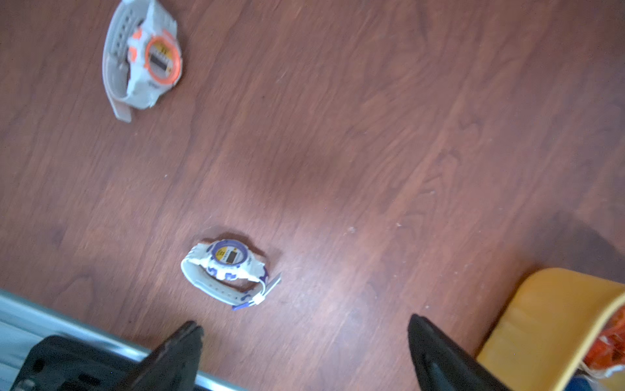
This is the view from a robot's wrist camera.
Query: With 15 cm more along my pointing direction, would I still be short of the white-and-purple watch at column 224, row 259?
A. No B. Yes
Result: A
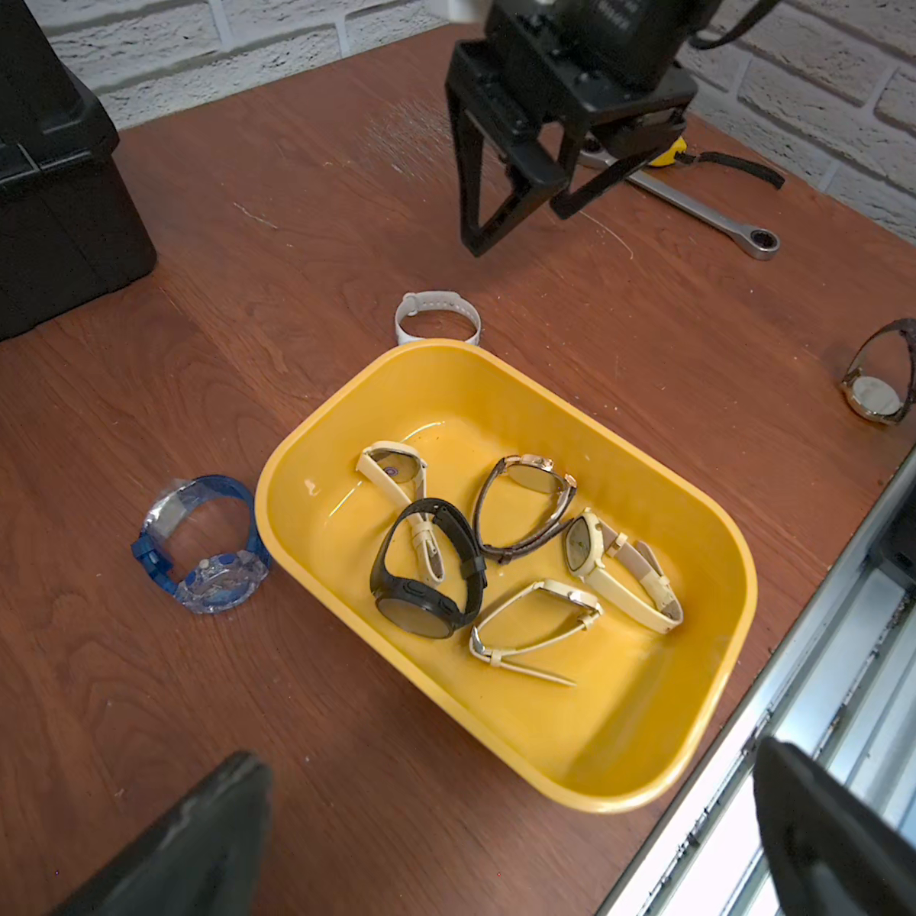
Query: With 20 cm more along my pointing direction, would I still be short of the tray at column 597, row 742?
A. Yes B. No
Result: B
